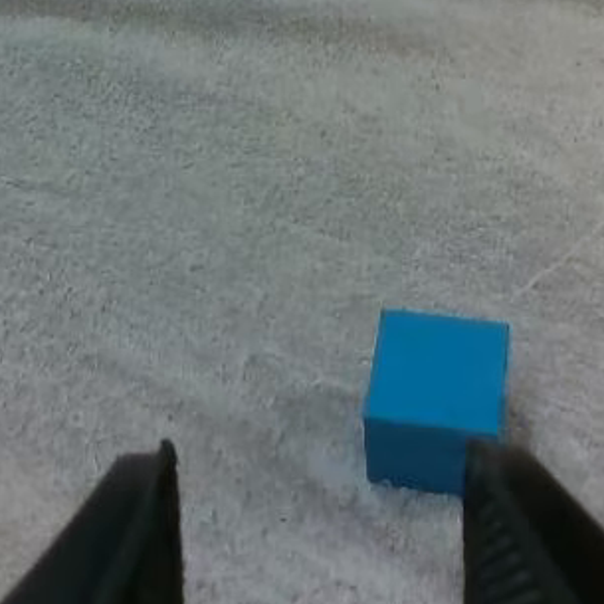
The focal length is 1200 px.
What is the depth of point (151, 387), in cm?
40.3
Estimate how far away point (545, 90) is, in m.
0.481
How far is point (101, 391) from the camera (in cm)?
40.3
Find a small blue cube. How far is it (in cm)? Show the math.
Location: (438, 367)
Opposite edges: (425, 490), (445, 317)
Span in pixels = √((445 − 425)² + (490 − 317)²) = 174 px
True span ≈ 5.3 cm
Depth = focal length × true span ÷ span in pixels = 1200 × 5.3 ÷ 174 = 36.6 cm
